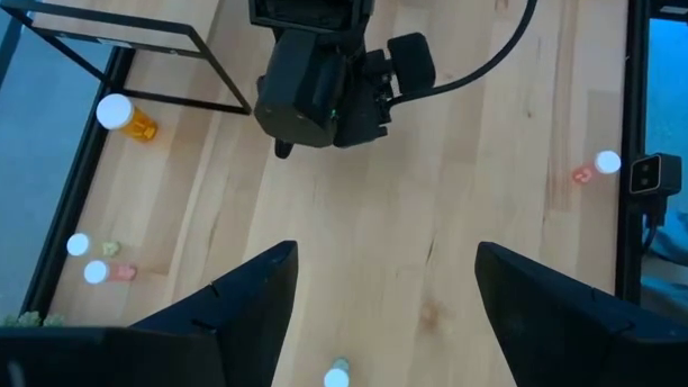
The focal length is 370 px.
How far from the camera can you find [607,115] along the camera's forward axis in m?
0.49

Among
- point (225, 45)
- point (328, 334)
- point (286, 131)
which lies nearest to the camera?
point (286, 131)

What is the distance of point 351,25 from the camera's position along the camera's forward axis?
0.25m

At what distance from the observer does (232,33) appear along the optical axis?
1.828 ft

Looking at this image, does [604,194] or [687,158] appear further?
[687,158]

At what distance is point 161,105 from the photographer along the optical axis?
1.758 ft

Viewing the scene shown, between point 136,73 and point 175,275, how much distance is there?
0.31 meters

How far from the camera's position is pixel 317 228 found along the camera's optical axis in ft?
1.57

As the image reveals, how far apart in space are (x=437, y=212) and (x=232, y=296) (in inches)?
16.90

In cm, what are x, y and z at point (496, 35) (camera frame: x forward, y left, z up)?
(53.1, -22.4, 23.2)

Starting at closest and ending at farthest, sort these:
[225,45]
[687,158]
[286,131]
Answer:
1. [286,131]
2. [225,45]
3. [687,158]

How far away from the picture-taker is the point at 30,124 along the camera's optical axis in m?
1.45

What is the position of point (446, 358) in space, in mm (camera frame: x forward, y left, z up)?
(433, -125, -200)

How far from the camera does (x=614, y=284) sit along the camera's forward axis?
44.2 centimetres

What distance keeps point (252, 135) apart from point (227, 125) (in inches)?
1.58

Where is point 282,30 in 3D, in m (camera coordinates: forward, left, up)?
(0.256, 0.043, 0.113)

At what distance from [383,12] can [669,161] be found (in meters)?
0.42

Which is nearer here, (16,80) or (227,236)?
(227,236)

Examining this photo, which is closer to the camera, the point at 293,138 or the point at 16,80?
the point at 293,138

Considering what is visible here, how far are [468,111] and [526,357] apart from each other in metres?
0.47

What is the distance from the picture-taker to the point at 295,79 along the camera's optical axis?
24.0cm

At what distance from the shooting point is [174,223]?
1.617 ft

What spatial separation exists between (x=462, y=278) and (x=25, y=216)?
1612 mm
